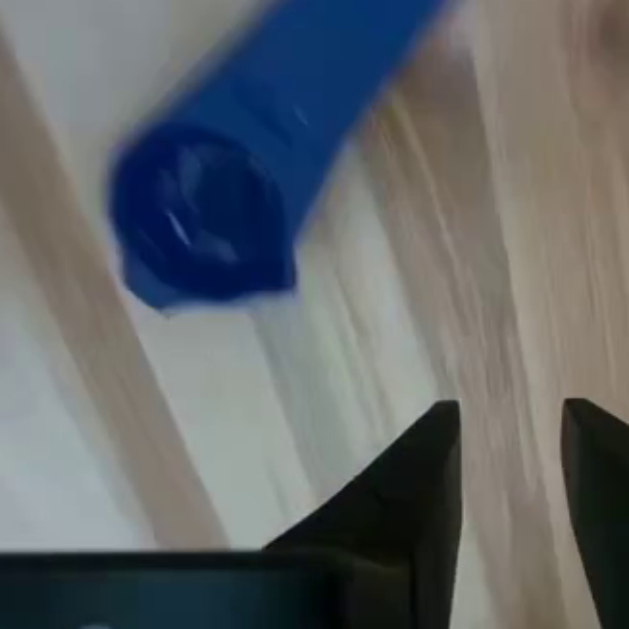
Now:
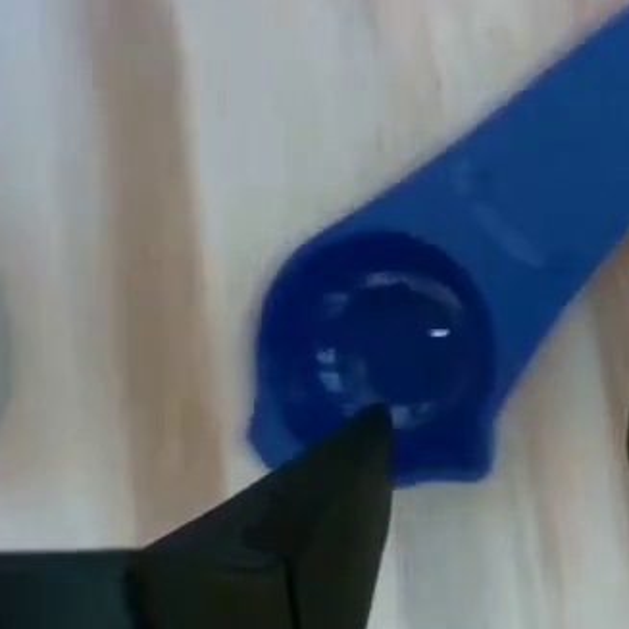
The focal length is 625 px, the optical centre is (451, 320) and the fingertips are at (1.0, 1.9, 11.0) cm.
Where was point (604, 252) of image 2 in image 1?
[359, 110]
